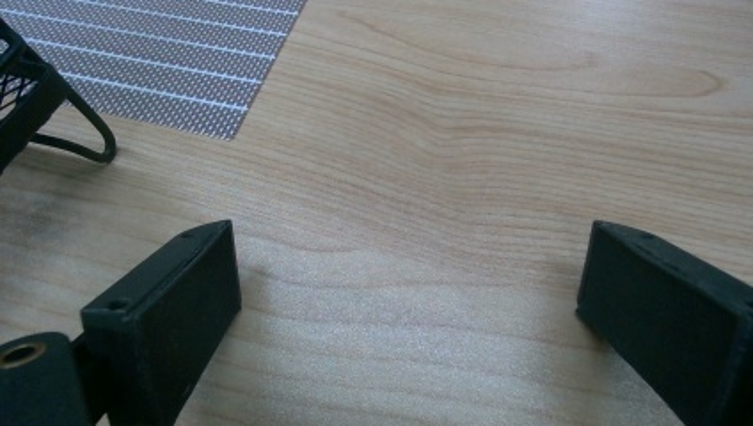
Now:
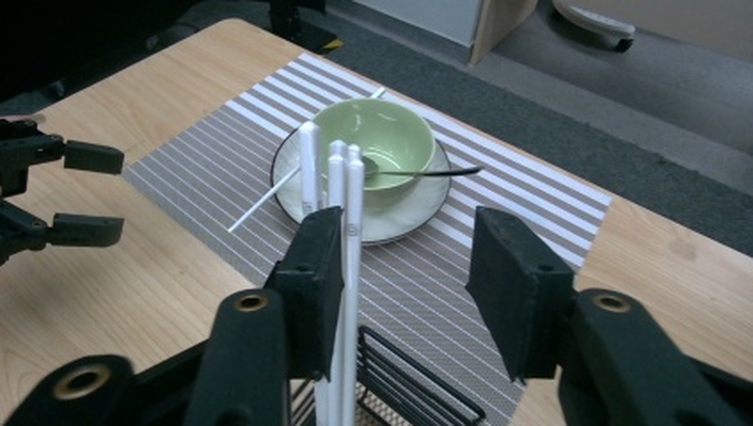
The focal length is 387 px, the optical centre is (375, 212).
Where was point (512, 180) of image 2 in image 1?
out of view
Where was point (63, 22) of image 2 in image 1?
out of view
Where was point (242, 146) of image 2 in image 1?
out of view
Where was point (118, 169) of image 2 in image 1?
out of view
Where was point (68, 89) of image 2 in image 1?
out of view
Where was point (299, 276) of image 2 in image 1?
on the gripper
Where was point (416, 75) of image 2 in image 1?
out of view
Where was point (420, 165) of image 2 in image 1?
out of view
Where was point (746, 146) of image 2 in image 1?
out of view
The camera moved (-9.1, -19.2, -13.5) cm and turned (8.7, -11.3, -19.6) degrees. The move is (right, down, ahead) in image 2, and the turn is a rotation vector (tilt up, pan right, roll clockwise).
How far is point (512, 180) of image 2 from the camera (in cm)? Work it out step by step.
Match in image 1: out of view, so can't triangulate
Depth ≈ 42.3 cm
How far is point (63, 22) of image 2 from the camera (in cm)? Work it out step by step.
Match in image 1: out of view, so can't triangulate
Depth ≈ 124.4 cm
